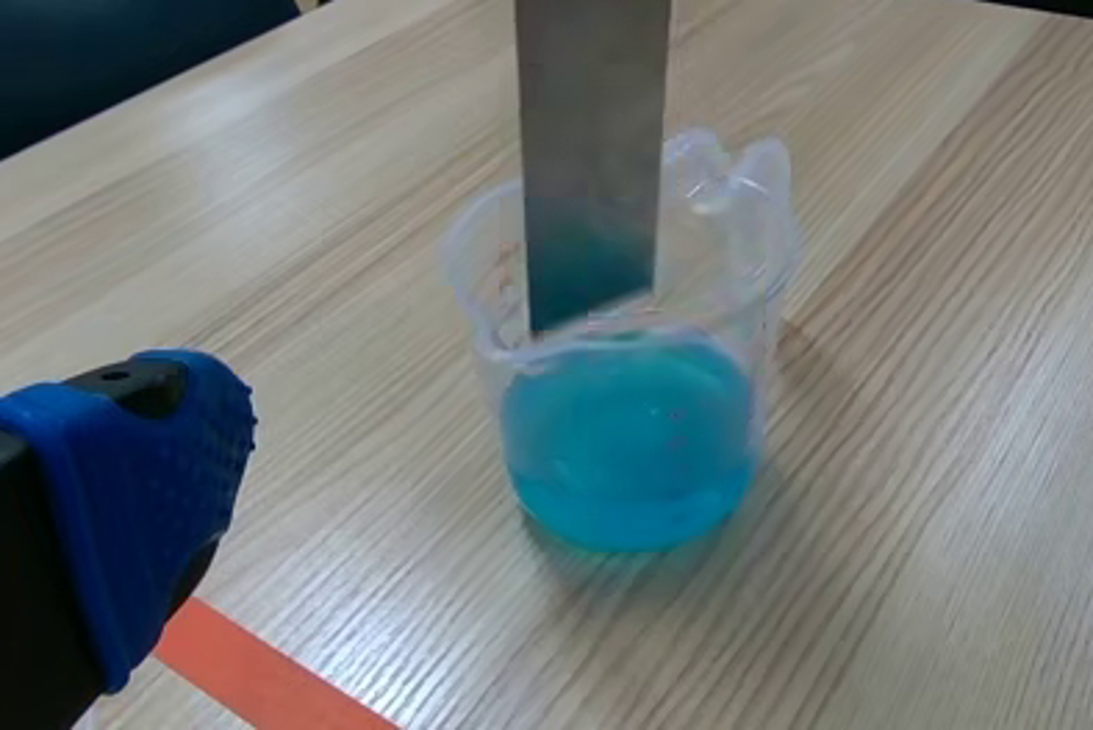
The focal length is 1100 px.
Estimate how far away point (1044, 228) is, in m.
0.429
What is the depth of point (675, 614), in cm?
29.5
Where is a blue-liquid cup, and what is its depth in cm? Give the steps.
Position in the image: (628, 412)
Edge pixels: (488, 394), (778, 310)
Size in pixels = √((778 − 488)² + (394 − 310)²) = 302 px
Actual size ≈ 8.0 cm
Depth = focal length × actual size / size in pixels = 1100 × 8.0 / 302 = 29.1 cm
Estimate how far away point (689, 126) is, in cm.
52.1
